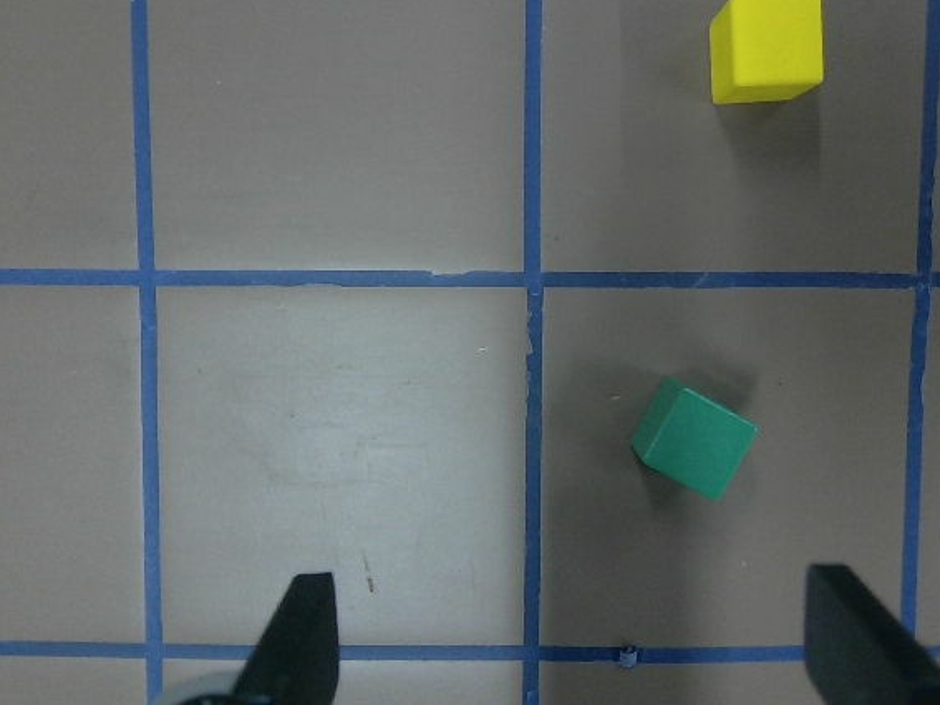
**Determine whether the green block near (693, 437) is narrower than 100 millimeters. (yes/no)**
yes

**distance camera the yellow block near (766, 47)
Roughly is fine.**
approx. 418 millimeters

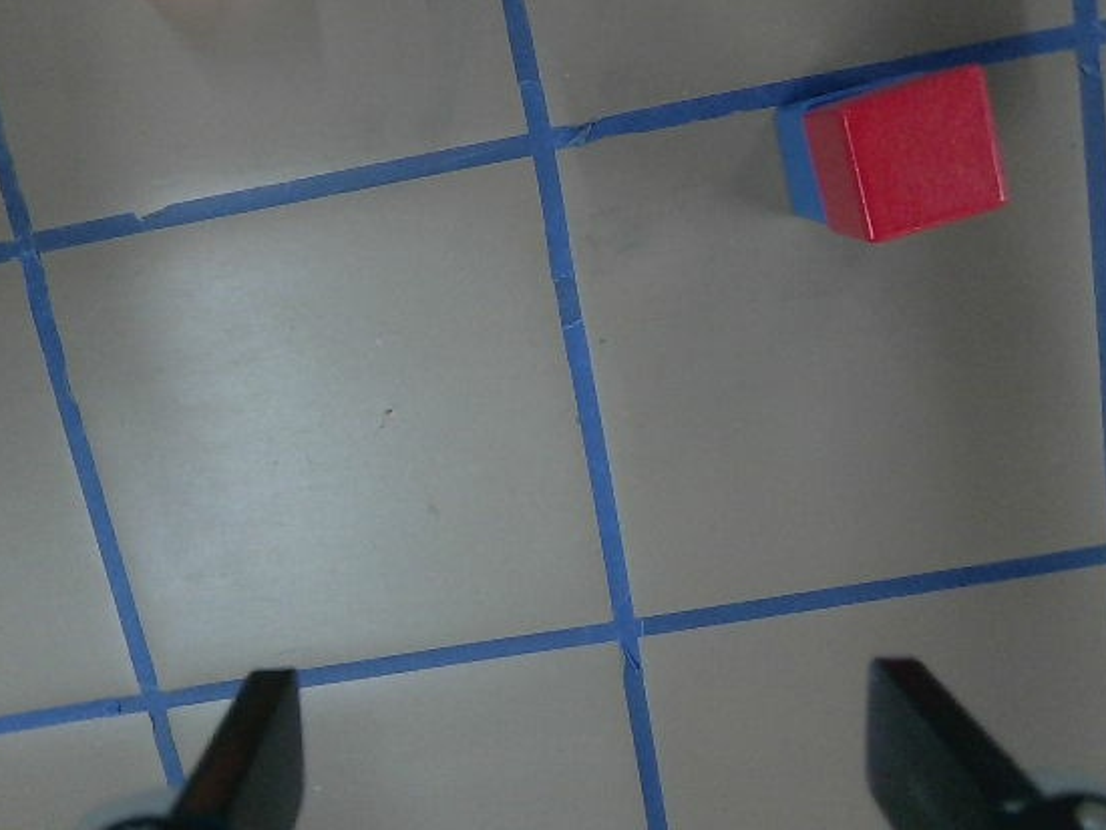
**Determine whether the red block near (909, 153) is narrower than 150 millimeters. (yes/no)**
yes

**distance camera the red block near (909, 153)
Roughly is fine.**
approx. 320 millimeters

